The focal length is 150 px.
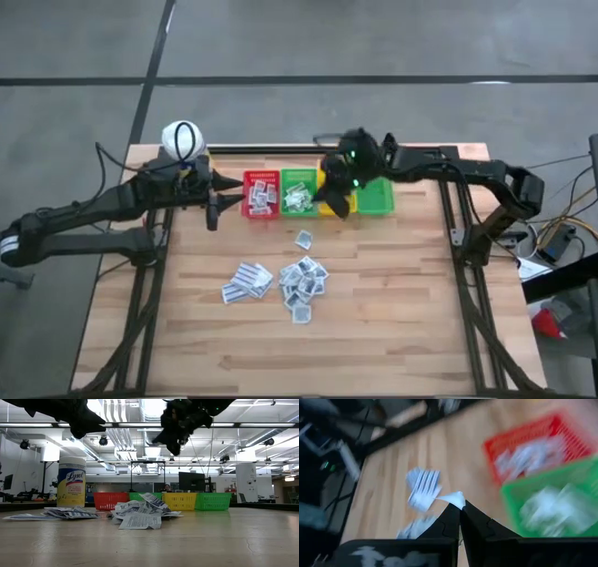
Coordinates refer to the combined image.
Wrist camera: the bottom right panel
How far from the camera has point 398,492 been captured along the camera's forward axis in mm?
447

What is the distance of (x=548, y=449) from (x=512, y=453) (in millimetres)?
67

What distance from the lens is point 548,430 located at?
1.001 ft

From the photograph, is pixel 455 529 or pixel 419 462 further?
pixel 419 462

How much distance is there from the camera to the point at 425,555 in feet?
0.118

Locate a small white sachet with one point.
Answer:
(453, 497)

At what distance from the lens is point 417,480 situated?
41.5cm

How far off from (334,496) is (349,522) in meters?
1.920

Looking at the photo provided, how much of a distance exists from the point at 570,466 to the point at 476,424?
0.923 ft

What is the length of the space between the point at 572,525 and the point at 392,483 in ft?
1.475

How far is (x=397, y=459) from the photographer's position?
20.94 inches

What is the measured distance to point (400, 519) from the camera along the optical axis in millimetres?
393

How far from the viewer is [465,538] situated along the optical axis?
0.093 metres

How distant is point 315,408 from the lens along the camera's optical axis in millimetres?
506

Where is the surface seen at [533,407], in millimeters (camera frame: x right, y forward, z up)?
(218, 388, 194)

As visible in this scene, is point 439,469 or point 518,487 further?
point 439,469

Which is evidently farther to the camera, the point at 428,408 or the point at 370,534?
the point at 428,408

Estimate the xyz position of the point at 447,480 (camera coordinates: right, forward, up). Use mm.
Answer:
(-2, 389, 7)
